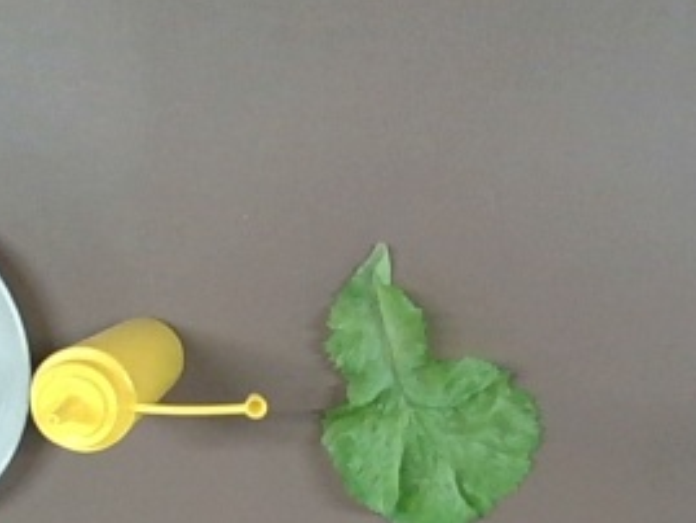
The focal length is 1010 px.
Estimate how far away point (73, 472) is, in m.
0.597
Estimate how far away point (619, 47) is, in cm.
54.6
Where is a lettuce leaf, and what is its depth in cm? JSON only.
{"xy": [430, 438], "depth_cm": 58.0}
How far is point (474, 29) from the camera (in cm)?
54.4
